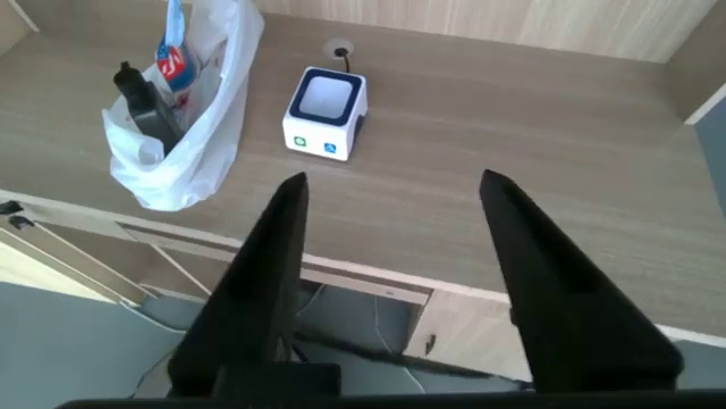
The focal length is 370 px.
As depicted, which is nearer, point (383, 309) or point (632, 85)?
point (632, 85)

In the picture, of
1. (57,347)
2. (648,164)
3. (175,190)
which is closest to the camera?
(175,190)

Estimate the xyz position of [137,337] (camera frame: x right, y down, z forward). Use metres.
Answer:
(-0.674, 0.406, 1.103)

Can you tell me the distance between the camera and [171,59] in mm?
509

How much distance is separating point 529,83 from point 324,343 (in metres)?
0.86

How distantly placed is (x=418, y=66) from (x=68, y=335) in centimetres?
126.8

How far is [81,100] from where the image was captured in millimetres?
606

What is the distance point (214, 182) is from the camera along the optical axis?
0.50 m

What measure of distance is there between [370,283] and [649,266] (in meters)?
0.36

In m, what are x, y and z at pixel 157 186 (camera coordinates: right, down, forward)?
(-0.247, -0.019, 0.443)

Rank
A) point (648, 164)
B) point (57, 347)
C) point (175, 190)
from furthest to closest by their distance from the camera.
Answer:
point (57, 347)
point (648, 164)
point (175, 190)

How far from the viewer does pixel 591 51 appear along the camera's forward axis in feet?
2.16

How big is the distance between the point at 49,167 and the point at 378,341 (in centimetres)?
86.8

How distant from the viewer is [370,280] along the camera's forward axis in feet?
1.80

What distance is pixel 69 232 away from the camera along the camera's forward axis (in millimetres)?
823

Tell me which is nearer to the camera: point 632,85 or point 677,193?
point 677,193

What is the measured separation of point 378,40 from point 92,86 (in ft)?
1.65

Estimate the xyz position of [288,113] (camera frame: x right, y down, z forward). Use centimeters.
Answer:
(-10.2, -12.4, 51.2)

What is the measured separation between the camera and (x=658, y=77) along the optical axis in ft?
2.07

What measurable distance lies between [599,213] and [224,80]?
1.720ft

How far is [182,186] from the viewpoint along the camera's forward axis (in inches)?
18.00

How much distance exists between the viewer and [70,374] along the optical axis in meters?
1.06

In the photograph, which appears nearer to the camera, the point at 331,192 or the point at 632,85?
the point at 331,192
